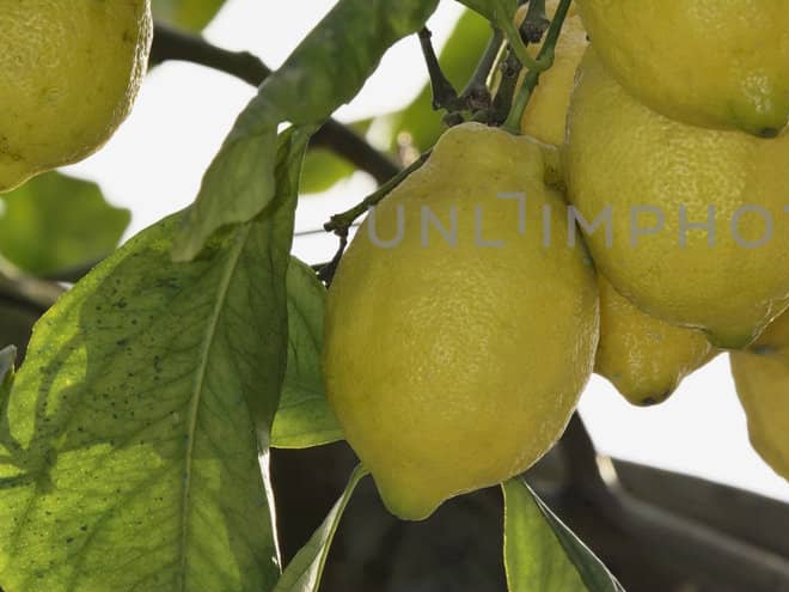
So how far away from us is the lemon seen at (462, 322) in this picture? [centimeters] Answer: 65.7 cm
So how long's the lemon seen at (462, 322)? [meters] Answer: 0.084 m
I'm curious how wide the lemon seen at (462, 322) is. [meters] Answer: 0.057 m
